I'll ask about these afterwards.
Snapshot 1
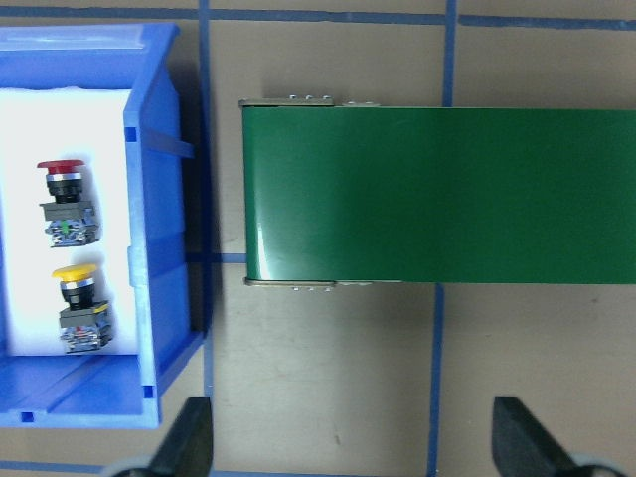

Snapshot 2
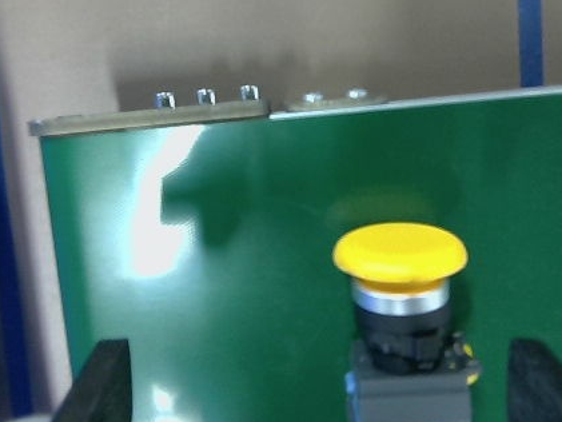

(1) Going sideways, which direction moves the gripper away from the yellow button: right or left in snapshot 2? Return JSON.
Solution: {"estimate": "left"}
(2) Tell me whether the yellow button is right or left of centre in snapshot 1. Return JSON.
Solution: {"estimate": "left"}
